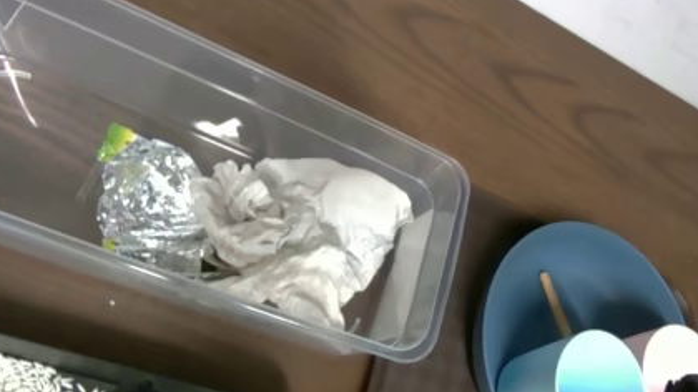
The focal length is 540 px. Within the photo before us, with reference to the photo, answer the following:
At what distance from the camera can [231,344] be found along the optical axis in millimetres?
355

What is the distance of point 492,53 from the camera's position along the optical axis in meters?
0.523

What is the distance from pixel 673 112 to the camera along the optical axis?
23.00 inches

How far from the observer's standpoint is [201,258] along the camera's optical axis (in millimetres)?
355

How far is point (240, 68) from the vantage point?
12.84 inches

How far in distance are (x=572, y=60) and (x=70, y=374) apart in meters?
0.523

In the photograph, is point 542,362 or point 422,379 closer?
point 542,362

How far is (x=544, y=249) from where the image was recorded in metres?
0.424

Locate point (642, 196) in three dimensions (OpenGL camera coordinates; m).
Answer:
(0.301, 0.000, -0.523)

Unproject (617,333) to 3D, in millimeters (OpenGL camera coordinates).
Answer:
(228, -117, -433)

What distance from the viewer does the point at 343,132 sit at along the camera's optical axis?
1.140ft

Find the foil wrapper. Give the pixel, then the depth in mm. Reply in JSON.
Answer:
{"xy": [150, 200], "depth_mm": 338}

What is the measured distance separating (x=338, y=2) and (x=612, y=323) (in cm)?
36.7

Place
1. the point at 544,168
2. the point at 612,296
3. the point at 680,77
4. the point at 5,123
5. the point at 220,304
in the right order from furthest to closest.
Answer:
the point at 680,77 → the point at 544,168 → the point at 612,296 → the point at 5,123 → the point at 220,304

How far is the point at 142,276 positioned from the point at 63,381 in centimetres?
8.0

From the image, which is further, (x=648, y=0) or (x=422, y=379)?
(x=648, y=0)

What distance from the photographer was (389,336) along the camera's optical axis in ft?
1.134

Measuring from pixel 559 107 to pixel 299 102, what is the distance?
1.015 feet
